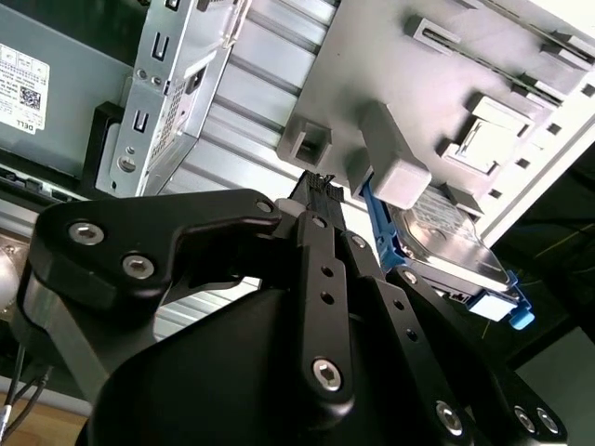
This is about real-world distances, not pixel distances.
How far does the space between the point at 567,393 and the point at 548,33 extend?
174.2cm

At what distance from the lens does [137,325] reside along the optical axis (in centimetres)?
7.1

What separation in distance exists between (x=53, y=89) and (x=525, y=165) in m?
0.402

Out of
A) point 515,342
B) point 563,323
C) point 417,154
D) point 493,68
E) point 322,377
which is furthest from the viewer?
point 515,342

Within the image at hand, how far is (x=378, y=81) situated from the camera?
1.066 ft

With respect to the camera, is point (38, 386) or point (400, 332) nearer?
point (400, 332)

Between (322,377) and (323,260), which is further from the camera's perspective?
(323,260)

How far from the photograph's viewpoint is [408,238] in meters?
0.256

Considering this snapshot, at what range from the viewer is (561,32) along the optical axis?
11.52 inches

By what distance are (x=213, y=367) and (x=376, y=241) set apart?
226 mm

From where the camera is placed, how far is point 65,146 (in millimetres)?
205

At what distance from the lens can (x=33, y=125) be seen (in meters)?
0.199

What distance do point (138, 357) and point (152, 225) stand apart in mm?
32

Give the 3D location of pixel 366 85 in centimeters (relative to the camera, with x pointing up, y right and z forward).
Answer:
(12.1, 6.3, 32.8)

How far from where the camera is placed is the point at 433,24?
0.917 feet

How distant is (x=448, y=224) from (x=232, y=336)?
27.0 cm

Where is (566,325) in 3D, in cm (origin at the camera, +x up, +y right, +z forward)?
(-44.4, 114.8, 154.1)

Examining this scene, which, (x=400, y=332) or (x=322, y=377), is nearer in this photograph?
(x=322, y=377)

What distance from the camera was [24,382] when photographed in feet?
2.087

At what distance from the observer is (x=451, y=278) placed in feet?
0.830

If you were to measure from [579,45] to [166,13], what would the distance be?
1.003ft

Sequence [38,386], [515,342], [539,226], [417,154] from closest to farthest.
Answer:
1. [417,154]
2. [38,386]
3. [539,226]
4. [515,342]

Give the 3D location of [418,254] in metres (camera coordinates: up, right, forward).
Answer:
(-0.022, 0.083, 0.248)
